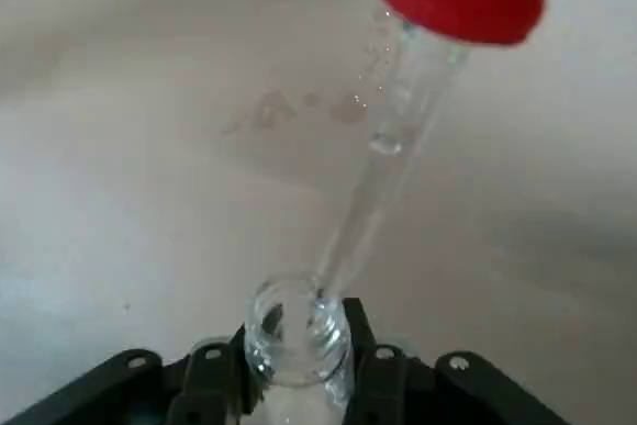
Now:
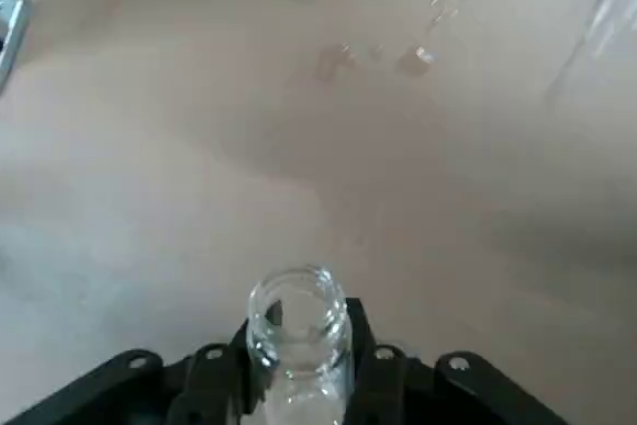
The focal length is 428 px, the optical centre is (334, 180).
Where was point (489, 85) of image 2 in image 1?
[422, 129]
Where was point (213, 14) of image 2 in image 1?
[154, 63]
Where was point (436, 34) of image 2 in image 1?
[371, 79]
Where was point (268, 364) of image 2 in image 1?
moved
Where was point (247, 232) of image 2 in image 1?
[191, 279]
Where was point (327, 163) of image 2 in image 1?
[267, 209]
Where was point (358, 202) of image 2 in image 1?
[298, 248]
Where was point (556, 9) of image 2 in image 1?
[486, 52]
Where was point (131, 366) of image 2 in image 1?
on the gripper
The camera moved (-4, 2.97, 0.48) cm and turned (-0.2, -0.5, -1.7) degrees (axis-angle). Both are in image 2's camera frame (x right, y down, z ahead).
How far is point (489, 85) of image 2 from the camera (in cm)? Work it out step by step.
Same point in image 1: (422, 129)
Lens distortion: small
Corrected for the turn = (422, 129) rotated by (0.2, 0.5, 1.7) degrees = (427, 130)
Parallax in x = 427 - 489 = -62 px
Pixels from centre = 427 - 334 = 93 px
Depth = (focal length * move right - pixels from centre * move ahead) / parallax = (428 * (-4) - 93 * 0.48) / (-62) = (-1712 - 44.64) / (-62) = -1756.64 / (-62) = 28.3 cm
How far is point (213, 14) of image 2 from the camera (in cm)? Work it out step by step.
Same point in image 1: (154, 63)
Lens distortion: small
Corrected for the turn = (154, 63) rotated by (0.2, 0.5, 1.7) degrees = (162, 57)
Parallax in x = 162 - 213 = -51 px
Pixels from centre = 162 - 334 = -172 px
Depth = (focal length * move right - pixels from centre * move ahead) / parallax = (428 * (-4) - (-172) * 0.48) / (-51) = (-1712 - (-82.56)) / (-51) = -1629.44 / (-51) = 31.9 cm
